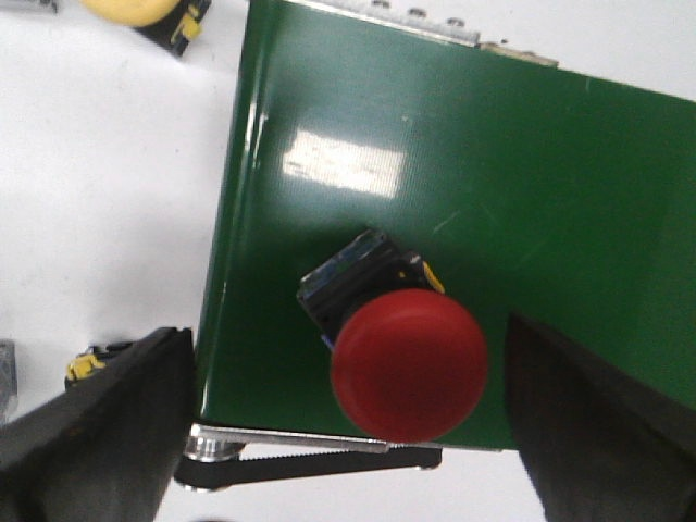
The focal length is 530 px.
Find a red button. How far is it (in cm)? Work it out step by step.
Location: (409, 367)
Edges: (332, 365), (486, 365)
Size in pixels = 486 - 332 = 154 px
Physical size ~ 3.9 cm
Distance from the camera = focal length * physical size / size in pixels = 530 * 3.9 / 154 = 13.4 cm
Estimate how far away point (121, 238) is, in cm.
24.8
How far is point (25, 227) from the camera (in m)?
0.241
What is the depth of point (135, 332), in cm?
25.7
